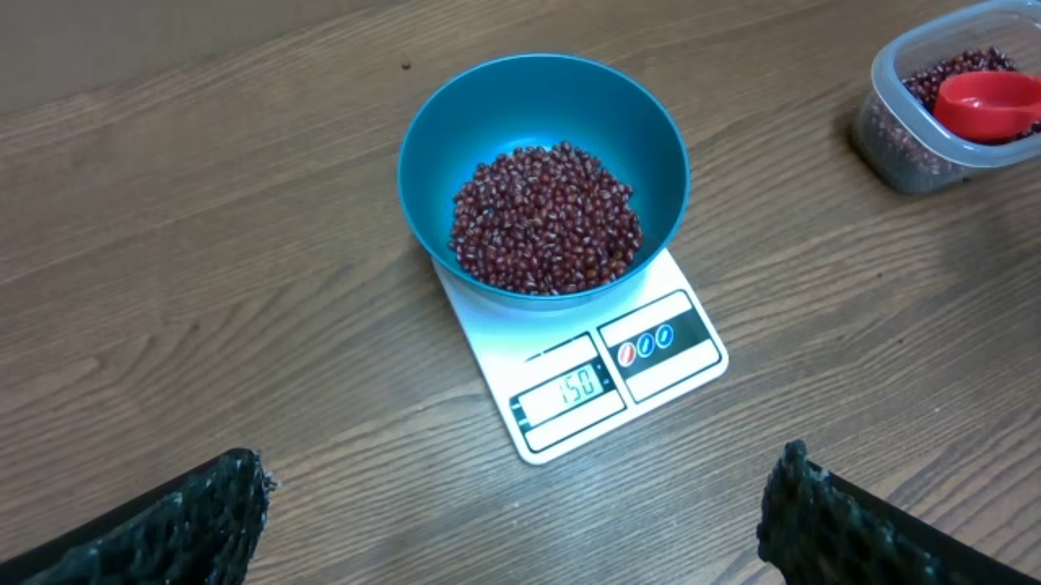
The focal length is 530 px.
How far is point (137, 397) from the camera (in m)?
0.356
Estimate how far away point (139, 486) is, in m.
0.334
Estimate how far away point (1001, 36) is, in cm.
41.2
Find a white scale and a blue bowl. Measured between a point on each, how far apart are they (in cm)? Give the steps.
White scale: at (588, 364), depth: about 34.4 cm
Blue bowl: at (532, 99), depth: about 35.7 cm
Offset across the image: about 18.1 cm
Depth offset = 35.7 - 34.4 = 1.3 cm
Straight-line distance = sqrt(offset across the image^2 + depth offset^2) = sqrt(18.1^2 + 1.3^2) = 18.1 cm
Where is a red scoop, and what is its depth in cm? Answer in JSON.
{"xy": [988, 99], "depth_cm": 40.0}
